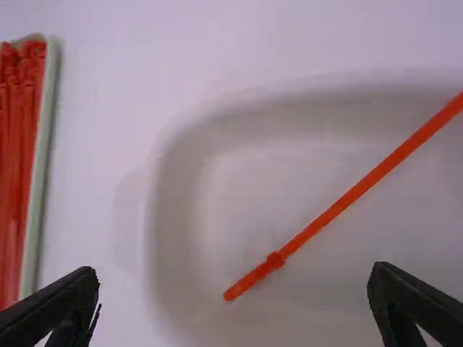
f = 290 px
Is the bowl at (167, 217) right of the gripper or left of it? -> Left, as far as I can tell.
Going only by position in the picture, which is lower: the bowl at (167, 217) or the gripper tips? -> In the picture, the gripper tips appear lower than the bowl at (167, 217).
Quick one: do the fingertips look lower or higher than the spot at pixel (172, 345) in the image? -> In the image, the fingertips appear higher than the spot at pixel (172, 345).
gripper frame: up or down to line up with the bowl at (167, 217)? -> Go down.
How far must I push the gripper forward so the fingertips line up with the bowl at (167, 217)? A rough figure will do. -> 11 centimeters from the fingertips.
